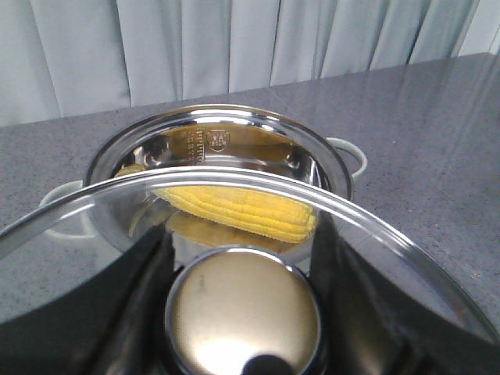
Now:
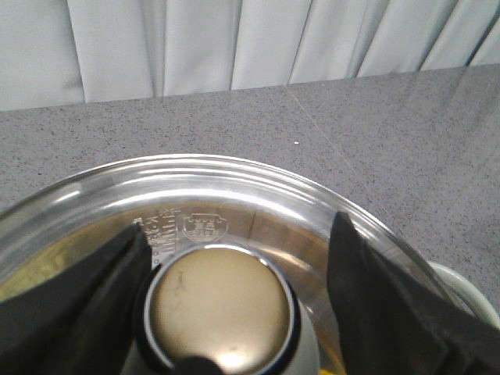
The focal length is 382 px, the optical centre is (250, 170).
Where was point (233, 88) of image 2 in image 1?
[230, 91]
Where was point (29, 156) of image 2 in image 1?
[103, 136]
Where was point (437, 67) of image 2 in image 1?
[382, 67]
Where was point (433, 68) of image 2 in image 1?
[379, 67]
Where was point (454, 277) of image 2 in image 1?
[345, 143]
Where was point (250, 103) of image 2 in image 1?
[243, 98]
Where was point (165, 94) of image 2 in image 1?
[183, 97]
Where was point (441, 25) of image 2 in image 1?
[377, 33]
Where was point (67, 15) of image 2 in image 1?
[122, 46]
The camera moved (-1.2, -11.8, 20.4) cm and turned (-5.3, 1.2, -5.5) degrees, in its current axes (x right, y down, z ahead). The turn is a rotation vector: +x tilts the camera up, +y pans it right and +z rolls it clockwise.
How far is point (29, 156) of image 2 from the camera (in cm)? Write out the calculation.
Same point in image 1: (103, 136)
Lens distortion: small
Without the rotation = (103, 136) rotated by (5.3, -1.2, 5.5) degrees = (97, 85)
Parallax in y = 85 - 156 = -71 px
Pixels from centre = 85 - 170 = -85 px
Depth = (focal length * move down - pixels from centre * move ahead) / parallax = (382 * (-11.8) - (-85) * 20.4) / (-71) = (-4507.6 - (-1734)) / (-71) = -2773.6 / (-71) = 39.1 cm
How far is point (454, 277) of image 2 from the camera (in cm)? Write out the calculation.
Same point in image 1: (345, 143)
Lens distortion: small
Without the rotation = (345, 143) rotated by (5.3, -1.2, 5.5) degrees = (341, 116)
Parallax in y = 116 - 277 = -161 px
Pixels from centre = 116 - 170 = -54 px
Depth = (focal length * move down - pixels from centre * move ahead) / parallax = (382 * (-11.8) - (-54) * 20.4) / (-161) = (-4507.6 - (-1101.6)) / (-161) = -3406 / (-161) = 21.2 cm
